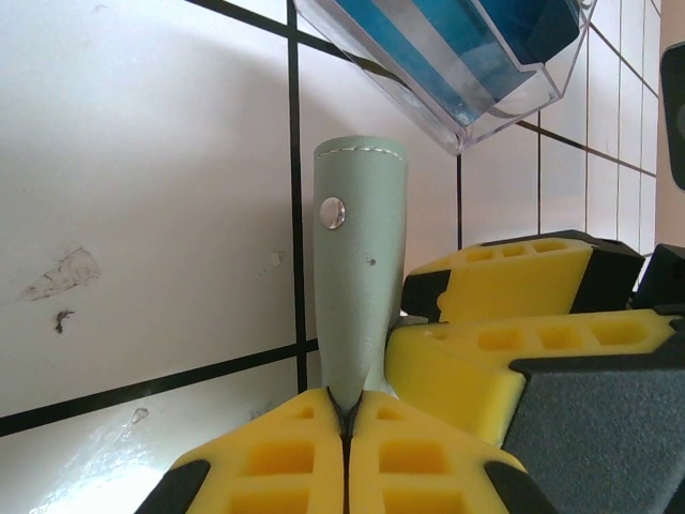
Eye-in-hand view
Seen from the camera, the spot at (x=410, y=435) lies at a depth of 0.07 meters.
Seen from the camera, the spot at (x=565, y=154) lies at a depth of 0.31 meters.
Seen from the camera, the spot at (x=444, y=224) lies at a depth of 0.20 meters.
